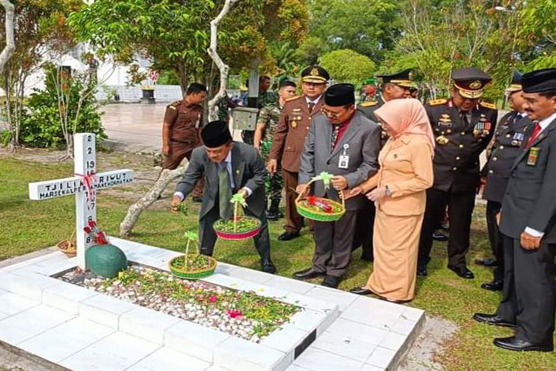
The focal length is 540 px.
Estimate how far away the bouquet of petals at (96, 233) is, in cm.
450.4
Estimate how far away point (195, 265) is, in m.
4.08
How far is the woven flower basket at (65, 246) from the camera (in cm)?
473.0
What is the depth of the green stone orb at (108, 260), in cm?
424.6
